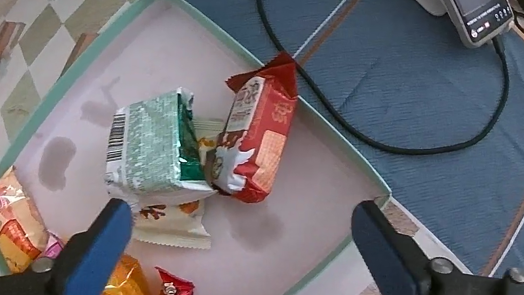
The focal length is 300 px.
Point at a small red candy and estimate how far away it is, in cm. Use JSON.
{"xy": [177, 291], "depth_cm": 16.8}
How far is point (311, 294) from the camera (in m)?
0.167
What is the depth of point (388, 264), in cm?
7.4
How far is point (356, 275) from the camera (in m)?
0.164
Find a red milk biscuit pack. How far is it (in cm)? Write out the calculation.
Location: (251, 142)
Edge pixels: (243, 201), (266, 64)
Size in the image = √((266 - 243)² + (201 - 64)²) = 139 px
Physical size ≈ 7.4 cm
Depth = focal length · physical size / size in the image = 300 · 7.4 / 139 = 16.0 cm
